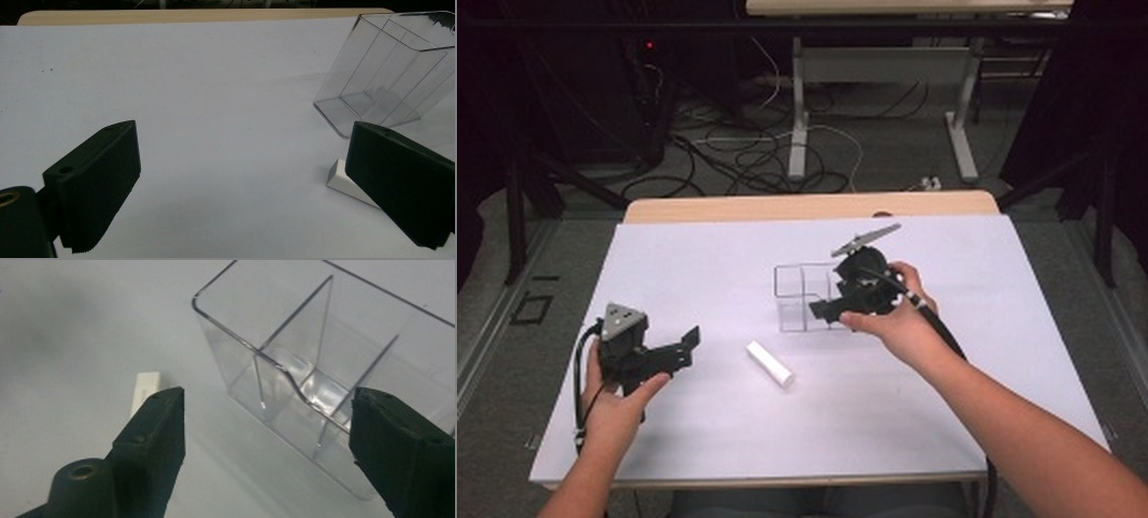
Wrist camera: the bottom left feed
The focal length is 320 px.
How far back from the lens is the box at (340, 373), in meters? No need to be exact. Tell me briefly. From where the picture was taken, the box at (340, 373) is about 0.23 m away.
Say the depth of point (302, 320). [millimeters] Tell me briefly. The distance from the camera to point (302, 320) is 193 mm.
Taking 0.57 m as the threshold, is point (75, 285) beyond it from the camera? nope
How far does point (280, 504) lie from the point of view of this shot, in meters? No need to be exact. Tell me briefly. Point (280, 504) appears at a camera distance of 0.20 m.
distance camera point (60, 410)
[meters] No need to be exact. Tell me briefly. Point (60, 410) appears at a camera distance of 0.27 m.
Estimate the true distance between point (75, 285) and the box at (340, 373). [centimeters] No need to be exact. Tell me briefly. The direct distance between point (75, 285) and the box at (340, 373) works out to 27 cm.
